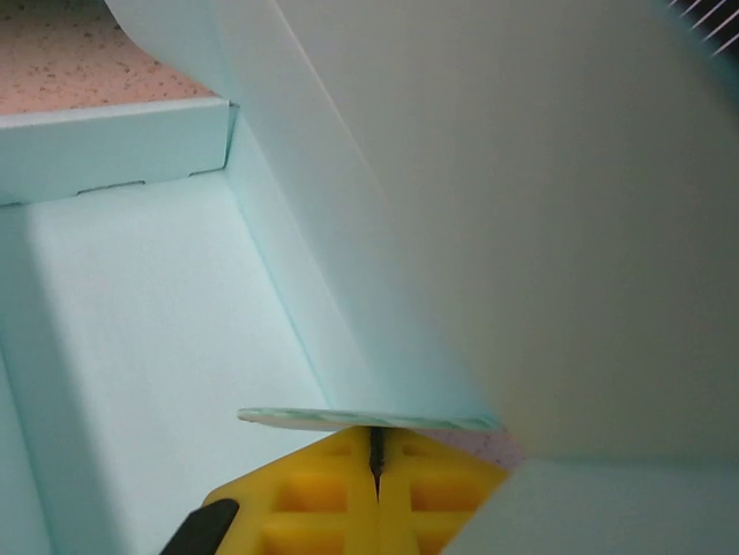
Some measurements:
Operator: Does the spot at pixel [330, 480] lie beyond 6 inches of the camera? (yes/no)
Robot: no
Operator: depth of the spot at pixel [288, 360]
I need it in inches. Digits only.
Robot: 7.2
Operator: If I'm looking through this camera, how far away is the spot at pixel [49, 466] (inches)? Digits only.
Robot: 5.7
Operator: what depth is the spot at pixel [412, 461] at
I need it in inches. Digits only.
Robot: 2.9
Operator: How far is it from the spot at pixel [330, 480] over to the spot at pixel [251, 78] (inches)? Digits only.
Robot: 5.1
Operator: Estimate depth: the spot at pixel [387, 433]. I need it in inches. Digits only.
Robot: 3.3
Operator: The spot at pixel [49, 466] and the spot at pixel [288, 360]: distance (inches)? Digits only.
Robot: 3.4
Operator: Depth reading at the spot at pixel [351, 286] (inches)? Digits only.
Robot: 5.3
